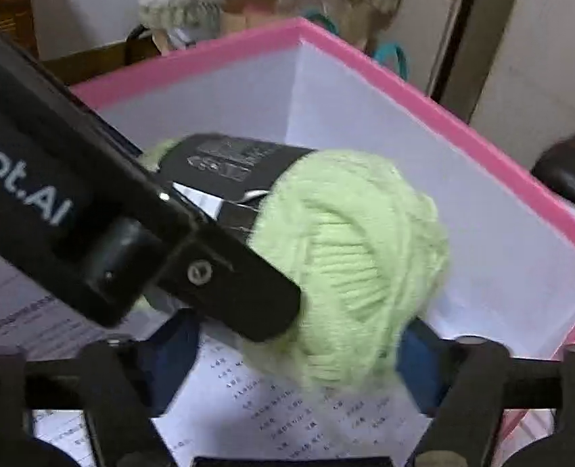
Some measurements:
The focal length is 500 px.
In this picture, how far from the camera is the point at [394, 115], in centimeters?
24
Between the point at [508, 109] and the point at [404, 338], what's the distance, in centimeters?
88
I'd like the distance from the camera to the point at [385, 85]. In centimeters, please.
24
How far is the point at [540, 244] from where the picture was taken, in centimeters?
20
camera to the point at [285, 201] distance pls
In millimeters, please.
140
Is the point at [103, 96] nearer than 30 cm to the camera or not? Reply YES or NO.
YES
